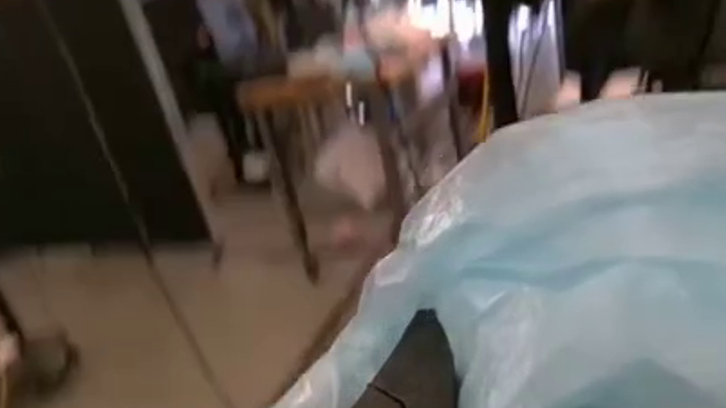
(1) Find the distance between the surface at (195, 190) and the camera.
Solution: 12 feet
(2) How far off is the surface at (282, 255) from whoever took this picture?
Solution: 11 feet
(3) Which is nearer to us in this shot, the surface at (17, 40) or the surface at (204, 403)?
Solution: the surface at (204, 403)
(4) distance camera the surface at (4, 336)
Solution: 10 feet
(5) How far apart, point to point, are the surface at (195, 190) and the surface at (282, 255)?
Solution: 2 feet
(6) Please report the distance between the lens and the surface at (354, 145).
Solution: 10 feet
